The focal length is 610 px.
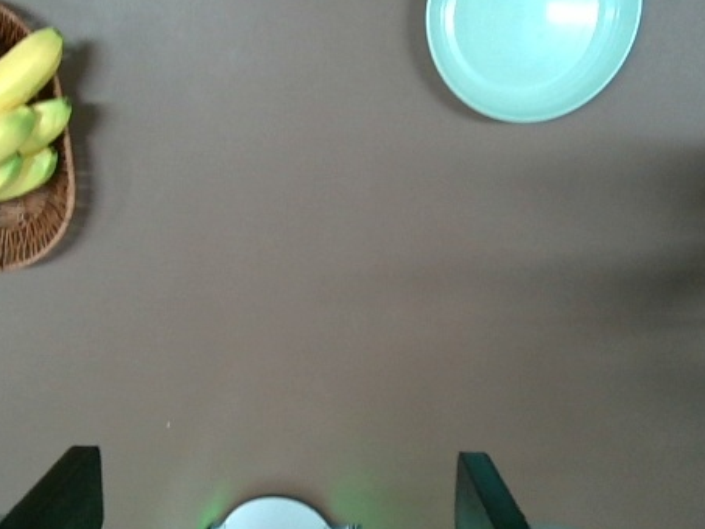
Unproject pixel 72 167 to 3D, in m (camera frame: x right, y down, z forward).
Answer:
(-0.283, -0.099, 0.591)

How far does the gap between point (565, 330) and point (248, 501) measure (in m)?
0.439

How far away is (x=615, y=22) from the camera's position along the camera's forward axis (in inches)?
22.90

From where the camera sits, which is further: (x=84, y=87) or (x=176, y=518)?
(x=176, y=518)

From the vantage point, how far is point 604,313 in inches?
27.07

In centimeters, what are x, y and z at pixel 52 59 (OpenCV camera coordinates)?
(-27.8, -19.0, 53.8)

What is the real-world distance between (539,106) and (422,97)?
11.4cm

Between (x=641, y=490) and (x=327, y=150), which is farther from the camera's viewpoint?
(x=641, y=490)

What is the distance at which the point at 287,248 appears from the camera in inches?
25.90

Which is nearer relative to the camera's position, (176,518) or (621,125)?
(621,125)

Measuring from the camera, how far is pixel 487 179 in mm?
640

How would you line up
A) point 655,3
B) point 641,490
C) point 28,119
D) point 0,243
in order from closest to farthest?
point 28,119
point 655,3
point 0,243
point 641,490

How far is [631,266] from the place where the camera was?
0.672 m

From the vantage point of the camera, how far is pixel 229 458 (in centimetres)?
73.7

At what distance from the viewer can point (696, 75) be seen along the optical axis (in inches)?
24.08

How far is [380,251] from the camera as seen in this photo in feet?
2.167

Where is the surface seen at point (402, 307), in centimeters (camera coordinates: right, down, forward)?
(5.5, 4.7, 68.1)

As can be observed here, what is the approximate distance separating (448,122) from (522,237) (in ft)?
0.486

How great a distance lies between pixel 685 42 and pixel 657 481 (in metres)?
0.508

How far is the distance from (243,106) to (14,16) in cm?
22.9

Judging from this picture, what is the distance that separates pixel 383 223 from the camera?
651 mm

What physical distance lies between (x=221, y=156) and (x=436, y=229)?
9.49 inches

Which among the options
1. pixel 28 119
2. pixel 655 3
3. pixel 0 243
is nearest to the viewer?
pixel 28 119
